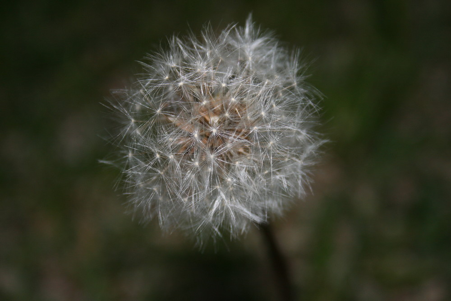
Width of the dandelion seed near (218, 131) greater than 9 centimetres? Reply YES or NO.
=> NO
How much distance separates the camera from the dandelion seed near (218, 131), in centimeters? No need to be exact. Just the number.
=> 9
